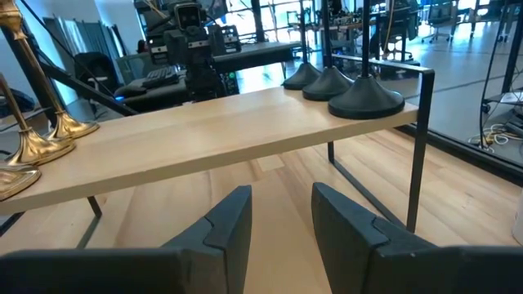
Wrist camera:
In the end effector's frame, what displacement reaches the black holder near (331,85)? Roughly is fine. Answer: right by 3 inches; up by 1 inch; forward by 8 inches
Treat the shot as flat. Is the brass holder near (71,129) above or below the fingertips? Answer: above
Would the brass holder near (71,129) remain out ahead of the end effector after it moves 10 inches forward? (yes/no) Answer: no
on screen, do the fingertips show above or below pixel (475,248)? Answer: above
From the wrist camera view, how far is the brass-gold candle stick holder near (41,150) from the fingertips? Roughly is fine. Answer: 11 inches
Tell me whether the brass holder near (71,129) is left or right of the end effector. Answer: left
